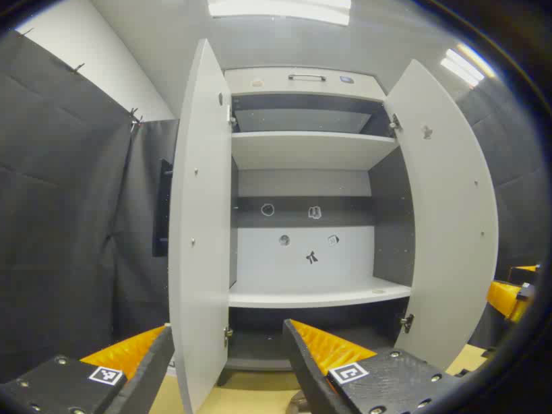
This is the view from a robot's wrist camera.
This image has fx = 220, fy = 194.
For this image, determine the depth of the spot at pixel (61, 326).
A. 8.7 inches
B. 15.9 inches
B
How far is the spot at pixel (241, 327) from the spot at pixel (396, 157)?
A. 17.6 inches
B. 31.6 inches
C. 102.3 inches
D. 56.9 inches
B
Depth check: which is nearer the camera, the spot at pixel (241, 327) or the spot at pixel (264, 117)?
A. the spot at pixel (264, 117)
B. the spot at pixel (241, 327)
B
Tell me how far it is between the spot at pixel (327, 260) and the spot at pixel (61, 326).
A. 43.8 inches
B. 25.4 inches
A
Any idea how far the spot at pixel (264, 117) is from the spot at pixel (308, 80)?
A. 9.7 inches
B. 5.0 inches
A
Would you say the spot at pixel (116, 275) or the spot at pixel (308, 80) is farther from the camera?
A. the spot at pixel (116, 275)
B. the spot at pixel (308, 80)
A
